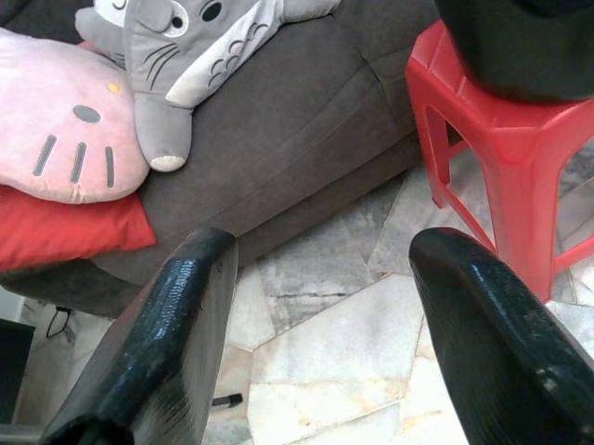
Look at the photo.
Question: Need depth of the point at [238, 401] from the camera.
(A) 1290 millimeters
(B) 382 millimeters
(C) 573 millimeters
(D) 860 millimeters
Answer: (D)

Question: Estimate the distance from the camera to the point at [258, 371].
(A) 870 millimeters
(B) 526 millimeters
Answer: (A)

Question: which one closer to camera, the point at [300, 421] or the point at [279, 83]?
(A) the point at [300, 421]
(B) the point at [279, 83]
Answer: (B)

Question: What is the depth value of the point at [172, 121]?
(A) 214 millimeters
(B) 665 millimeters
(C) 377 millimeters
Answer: (B)

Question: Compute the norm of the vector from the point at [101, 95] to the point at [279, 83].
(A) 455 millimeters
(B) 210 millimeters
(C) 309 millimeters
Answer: (C)

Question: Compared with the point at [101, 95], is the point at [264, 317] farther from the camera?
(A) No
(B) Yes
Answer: (B)

